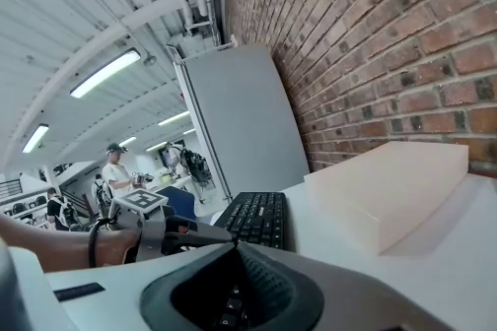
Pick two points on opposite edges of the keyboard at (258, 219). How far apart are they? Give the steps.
Actual size ≈ 14.9 cm
Endpoints: (219, 218), (286, 221)
Size in the image = √((286 - 219)² + (221 - 218)²) = 67 px
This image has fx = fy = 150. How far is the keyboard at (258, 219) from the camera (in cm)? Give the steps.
Distance = focal length × actual size / size in the image = 150 × 14.9 / 67 = 33.4 cm
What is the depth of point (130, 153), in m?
3.815
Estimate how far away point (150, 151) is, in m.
3.876
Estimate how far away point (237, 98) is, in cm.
78.4
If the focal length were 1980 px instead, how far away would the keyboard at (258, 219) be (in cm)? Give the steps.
Distance = focal length × actual size / size in the image = 1980 × 14.9 / 67 = 440.3 cm
